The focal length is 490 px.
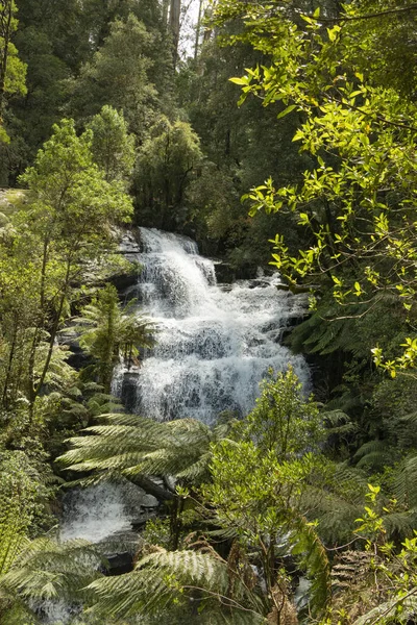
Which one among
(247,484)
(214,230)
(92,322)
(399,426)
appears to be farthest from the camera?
(214,230)

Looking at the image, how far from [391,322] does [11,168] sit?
1781 cm

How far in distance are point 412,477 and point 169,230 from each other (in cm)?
1664

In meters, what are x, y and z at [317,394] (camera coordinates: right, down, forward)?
(2.49, 1.87, 11.23)

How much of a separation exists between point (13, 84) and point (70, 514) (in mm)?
9224

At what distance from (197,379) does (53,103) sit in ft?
55.2

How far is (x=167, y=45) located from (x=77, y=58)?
4.74m

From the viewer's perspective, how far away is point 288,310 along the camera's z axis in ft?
46.3

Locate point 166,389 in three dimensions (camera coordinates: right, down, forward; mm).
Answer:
(-967, 1755, 11242)

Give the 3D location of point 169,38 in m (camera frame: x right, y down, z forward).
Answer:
(-2.08, -14.62, 26.12)

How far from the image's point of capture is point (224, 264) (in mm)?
17859

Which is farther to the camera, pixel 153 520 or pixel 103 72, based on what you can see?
pixel 103 72

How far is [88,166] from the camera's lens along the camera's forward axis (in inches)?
306

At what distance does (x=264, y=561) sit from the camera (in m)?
2.80

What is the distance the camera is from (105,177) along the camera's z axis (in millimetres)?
16422

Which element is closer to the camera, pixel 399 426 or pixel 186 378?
pixel 399 426

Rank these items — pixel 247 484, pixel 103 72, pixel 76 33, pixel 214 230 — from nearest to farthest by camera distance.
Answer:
1. pixel 247 484
2. pixel 214 230
3. pixel 103 72
4. pixel 76 33

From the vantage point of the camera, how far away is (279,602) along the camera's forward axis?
2.84 m

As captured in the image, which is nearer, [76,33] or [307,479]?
[307,479]

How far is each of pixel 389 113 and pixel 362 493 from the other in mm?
3386

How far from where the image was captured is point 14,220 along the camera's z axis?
8242 millimetres

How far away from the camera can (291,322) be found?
13.6 m

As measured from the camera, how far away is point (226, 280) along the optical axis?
1730cm
